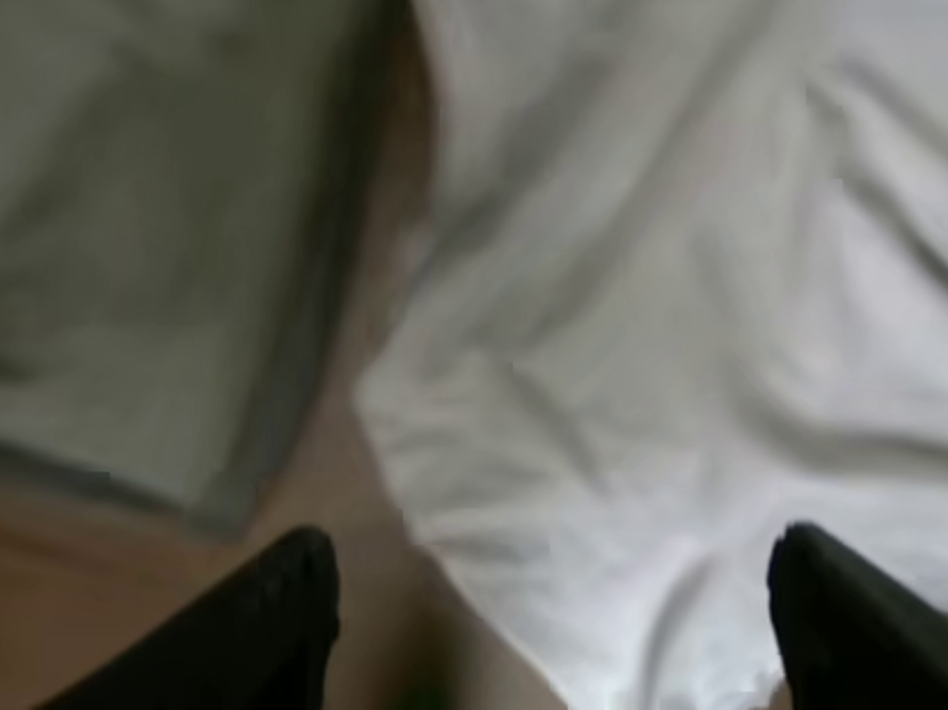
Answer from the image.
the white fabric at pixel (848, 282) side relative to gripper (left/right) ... right
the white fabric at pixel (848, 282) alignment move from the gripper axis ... right 119 millimeters, down 55 millimeters
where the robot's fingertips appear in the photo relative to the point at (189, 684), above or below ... above
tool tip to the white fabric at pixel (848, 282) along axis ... 203 millimeters
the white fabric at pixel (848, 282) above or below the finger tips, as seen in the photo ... above
